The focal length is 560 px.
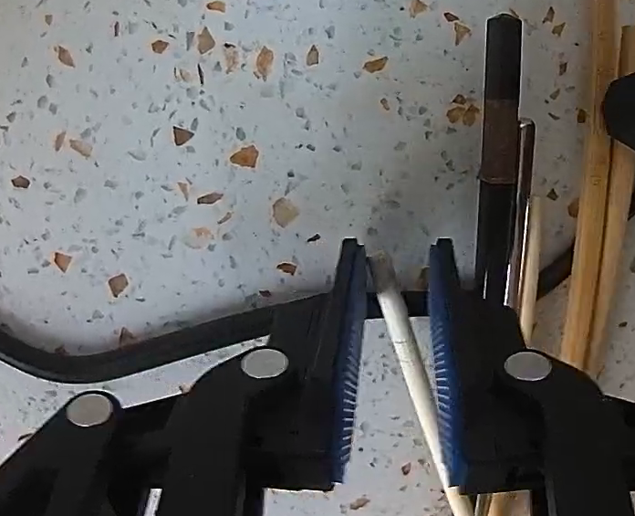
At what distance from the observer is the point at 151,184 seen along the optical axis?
0.13 metres

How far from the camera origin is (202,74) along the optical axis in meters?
0.13

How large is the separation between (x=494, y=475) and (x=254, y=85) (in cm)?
10.1

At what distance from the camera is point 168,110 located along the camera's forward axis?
126 mm

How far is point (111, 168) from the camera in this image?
12.4cm

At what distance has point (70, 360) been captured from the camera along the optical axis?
13.2cm

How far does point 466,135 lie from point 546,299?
2.28 inches

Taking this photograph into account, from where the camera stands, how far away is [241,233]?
5.46 inches

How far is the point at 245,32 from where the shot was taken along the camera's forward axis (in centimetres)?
12.8

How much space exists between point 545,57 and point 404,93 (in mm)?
49

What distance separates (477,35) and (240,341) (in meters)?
0.10

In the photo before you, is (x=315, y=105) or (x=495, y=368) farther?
(x=315, y=105)

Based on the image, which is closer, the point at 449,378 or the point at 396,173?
the point at 449,378

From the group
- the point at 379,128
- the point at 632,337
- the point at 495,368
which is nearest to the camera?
the point at 495,368

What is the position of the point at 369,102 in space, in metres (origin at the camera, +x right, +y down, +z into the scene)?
(0.013, -0.040, 0.141)

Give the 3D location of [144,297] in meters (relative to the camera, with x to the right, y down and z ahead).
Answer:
(-0.043, 0.011, 0.135)

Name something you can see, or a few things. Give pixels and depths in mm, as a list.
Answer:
- white chopstick (414, 371): 144 mm

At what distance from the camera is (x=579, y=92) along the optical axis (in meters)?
0.16
